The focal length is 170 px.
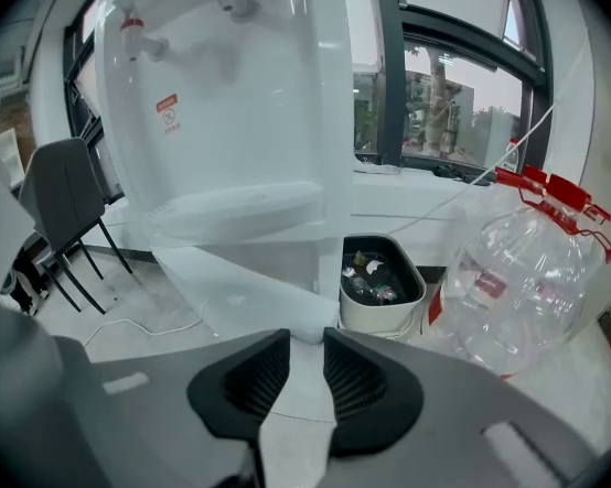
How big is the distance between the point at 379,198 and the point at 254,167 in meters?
0.393

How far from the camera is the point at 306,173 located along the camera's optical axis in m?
0.171

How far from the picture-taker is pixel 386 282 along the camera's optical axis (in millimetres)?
434

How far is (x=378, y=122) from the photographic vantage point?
1.829ft

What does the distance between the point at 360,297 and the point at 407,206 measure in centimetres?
30.3

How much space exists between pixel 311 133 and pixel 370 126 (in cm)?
66.2

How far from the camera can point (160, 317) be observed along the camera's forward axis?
526mm

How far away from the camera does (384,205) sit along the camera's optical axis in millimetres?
460

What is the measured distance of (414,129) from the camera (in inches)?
24.94

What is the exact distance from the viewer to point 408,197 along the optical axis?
435mm

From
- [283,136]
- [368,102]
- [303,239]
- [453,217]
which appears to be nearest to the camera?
[283,136]

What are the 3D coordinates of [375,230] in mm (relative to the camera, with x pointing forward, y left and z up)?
(508, -222, 43)

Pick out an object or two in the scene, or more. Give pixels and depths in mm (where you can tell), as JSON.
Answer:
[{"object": "door", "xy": [229, 285]}, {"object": "big clear water bottle", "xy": [516, 285]}, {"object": "dispenser", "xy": [229, 97]}, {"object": "white waste bin", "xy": [378, 278], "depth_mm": 449}, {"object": "dark chair", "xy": [57, 213]}]

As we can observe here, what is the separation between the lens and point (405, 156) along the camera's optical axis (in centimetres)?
60.2

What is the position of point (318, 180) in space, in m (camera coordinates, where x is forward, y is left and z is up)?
(0.164, -0.013, 0.065)

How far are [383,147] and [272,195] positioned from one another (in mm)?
631

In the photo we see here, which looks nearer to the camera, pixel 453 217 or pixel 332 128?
pixel 332 128

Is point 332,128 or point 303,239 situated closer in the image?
point 332,128
